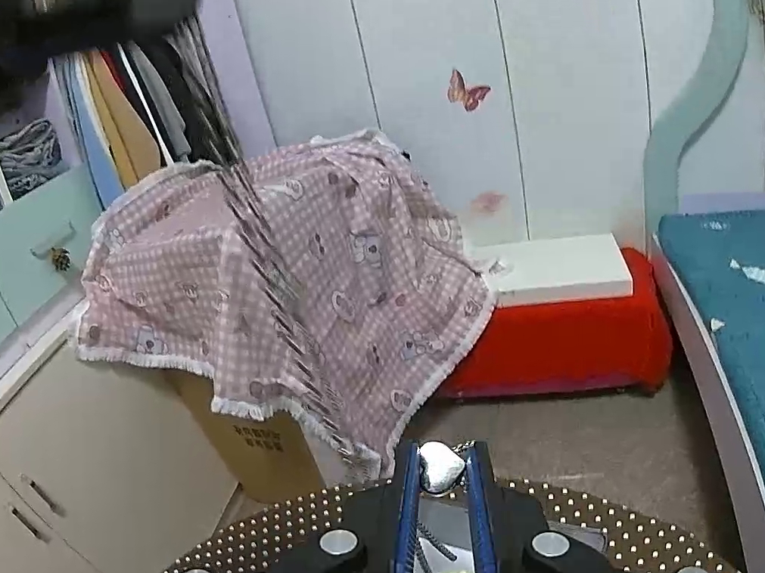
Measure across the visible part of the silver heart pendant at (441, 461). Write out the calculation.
True size ≈ 1.4 cm
Edges: (440, 442), (445, 491)
Size in pixels = √((445 - 440)² + (491 - 442)²) = 49 px
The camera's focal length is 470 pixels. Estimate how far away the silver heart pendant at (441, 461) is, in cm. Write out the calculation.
Distance from the camera = focal length · true size / size in pixels = 470 · 1.4 / 49 = 13.4 cm
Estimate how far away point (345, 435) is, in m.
0.893
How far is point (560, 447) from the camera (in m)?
1.238
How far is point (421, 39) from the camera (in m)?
1.118
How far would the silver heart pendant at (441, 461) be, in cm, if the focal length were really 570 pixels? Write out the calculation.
Distance from the camera = focal length · true size / size in pixels = 570 · 1.4 / 49 = 16.3 cm
